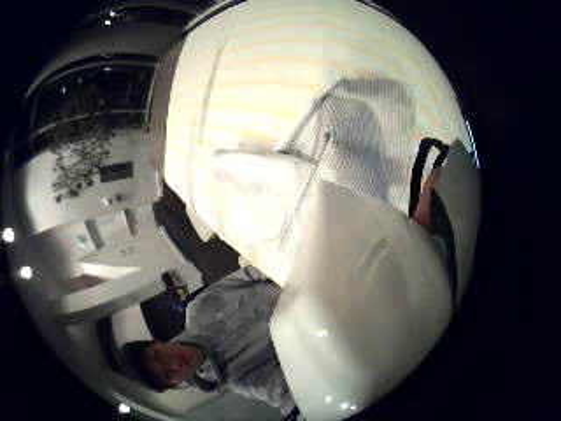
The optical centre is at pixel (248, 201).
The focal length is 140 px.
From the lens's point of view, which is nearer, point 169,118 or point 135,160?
point 169,118

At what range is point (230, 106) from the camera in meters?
0.311

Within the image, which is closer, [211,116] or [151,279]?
[211,116]

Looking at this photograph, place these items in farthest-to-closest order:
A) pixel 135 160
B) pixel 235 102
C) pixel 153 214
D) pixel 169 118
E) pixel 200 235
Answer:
pixel 153 214 > pixel 135 160 > pixel 200 235 > pixel 169 118 > pixel 235 102

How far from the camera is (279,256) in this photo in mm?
321

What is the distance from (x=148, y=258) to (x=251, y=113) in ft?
11.141

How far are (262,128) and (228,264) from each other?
175.0 cm

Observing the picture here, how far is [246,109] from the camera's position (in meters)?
0.286

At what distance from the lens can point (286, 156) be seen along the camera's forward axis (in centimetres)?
20.6

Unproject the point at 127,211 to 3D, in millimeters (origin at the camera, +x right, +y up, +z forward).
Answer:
(-2723, -229, 2369)

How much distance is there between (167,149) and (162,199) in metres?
2.557

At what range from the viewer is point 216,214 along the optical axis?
0.455m

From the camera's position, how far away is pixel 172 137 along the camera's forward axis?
56.4cm

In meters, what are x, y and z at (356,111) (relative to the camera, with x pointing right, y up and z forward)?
(0.153, 0.128, 0.136)

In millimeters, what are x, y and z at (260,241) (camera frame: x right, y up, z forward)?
(30, -106, 349)

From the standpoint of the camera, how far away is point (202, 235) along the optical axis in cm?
123.6

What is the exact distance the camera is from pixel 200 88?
1.210 feet

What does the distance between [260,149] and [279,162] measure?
4.01 inches

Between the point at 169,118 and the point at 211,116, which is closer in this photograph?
the point at 211,116

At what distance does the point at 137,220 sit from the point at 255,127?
3591 mm

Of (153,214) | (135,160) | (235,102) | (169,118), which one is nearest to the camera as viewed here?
(235,102)

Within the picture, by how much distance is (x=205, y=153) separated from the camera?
1.367ft

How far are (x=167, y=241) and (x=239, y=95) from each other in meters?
3.385
